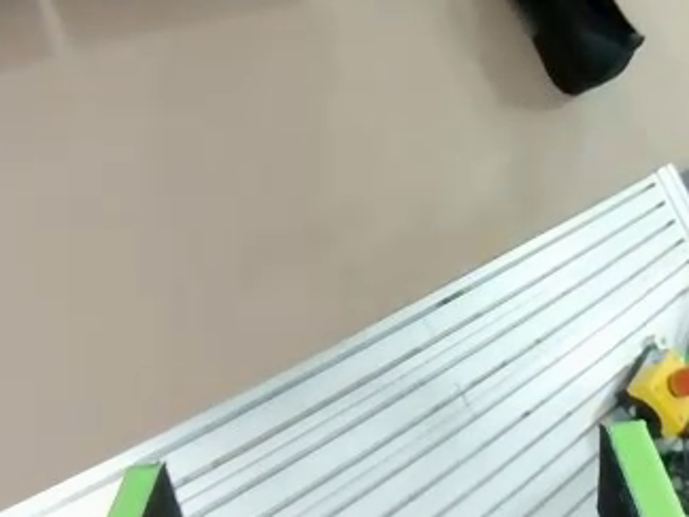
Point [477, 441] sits 767 millimeters from the camera.
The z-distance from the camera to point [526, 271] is 868 millimeters.
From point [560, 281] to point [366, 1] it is 405 millimeters.
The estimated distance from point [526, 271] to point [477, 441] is 213 millimeters.
